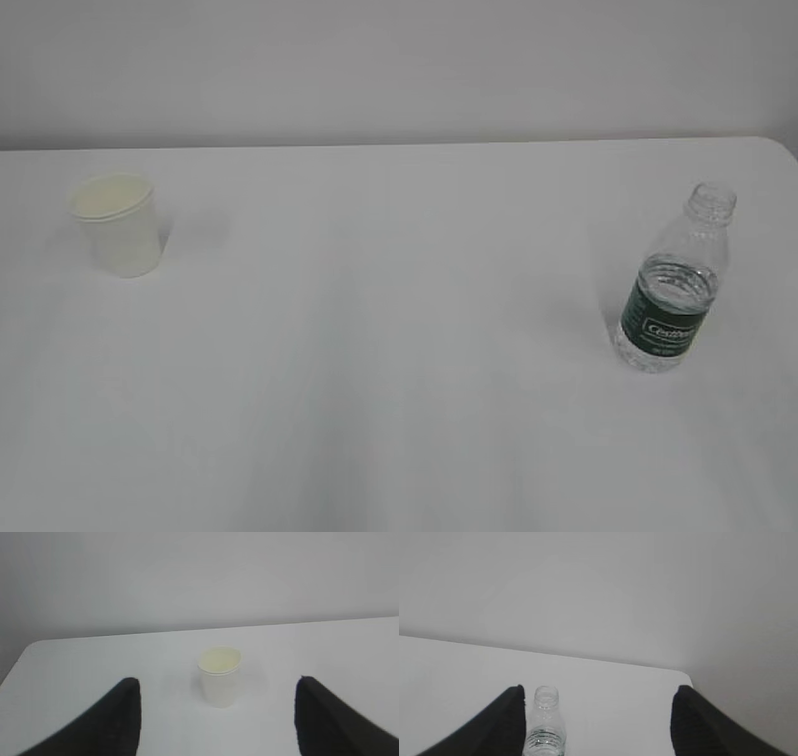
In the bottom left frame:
**Question:** how far is the paper cup seen at (220,675) in front of gripper along the direction its pointing
a: 66.6 cm b: 33.1 cm
**Answer:** b: 33.1 cm

**Question:** lateral delta fingertips to the paper cup seen at (220,675)
In centimeters, please.
**Answer:** 0.8 cm to the right

